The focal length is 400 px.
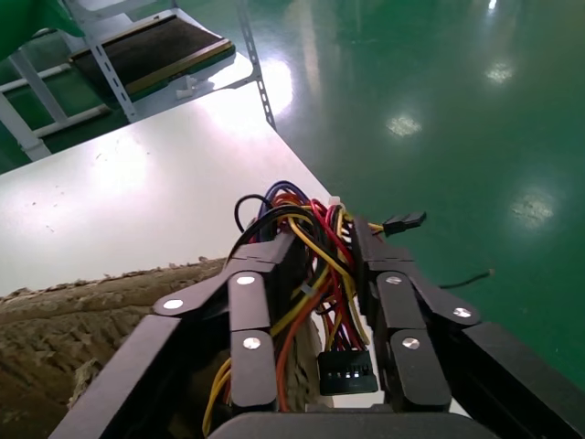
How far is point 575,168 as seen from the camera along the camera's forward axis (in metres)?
1.416

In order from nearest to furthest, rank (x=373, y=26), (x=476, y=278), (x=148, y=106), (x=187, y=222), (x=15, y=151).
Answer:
(x=187, y=222), (x=476, y=278), (x=148, y=106), (x=15, y=151), (x=373, y=26)

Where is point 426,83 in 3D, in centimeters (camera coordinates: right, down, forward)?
(65.6, -66.4, 194.1)

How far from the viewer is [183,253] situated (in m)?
0.552

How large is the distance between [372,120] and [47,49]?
7.944 feet

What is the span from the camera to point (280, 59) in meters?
2.351

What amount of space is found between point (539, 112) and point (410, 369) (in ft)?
6.380

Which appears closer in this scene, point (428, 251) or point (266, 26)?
point (428, 251)

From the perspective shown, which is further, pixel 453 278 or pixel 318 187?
pixel 453 278

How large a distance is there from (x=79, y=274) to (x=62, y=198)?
0.193 m

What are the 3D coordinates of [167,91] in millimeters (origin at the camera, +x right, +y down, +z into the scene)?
(-443, -456, 1428)

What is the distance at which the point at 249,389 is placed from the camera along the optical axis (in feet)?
0.257

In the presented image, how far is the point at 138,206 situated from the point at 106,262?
110mm

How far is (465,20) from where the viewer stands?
2.330 metres

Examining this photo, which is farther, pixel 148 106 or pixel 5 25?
pixel 148 106

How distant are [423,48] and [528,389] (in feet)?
7.908

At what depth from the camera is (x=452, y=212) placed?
1.376m

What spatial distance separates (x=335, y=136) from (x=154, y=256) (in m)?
1.336

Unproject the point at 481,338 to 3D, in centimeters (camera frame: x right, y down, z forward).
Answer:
(4.3, 2.7, 8.9)

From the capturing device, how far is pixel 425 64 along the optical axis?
2.064m

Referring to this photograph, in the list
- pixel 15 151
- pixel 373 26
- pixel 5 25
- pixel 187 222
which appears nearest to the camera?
pixel 187 222

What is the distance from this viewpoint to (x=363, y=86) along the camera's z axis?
2.014m

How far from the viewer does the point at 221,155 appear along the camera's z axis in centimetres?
69.0
